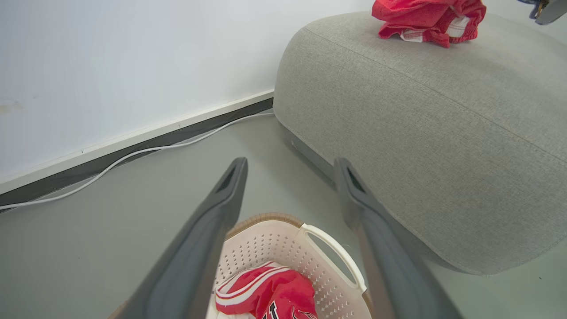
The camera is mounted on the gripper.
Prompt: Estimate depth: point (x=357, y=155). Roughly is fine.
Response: 362 mm

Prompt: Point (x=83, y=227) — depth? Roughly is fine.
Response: 354 mm

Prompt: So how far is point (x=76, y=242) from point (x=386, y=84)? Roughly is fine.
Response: 543 mm

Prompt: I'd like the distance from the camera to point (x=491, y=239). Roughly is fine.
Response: 254 mm

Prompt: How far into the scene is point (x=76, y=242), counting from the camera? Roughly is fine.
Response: 337 mm

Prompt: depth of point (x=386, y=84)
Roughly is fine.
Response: 301 mm

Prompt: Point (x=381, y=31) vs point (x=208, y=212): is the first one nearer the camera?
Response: no

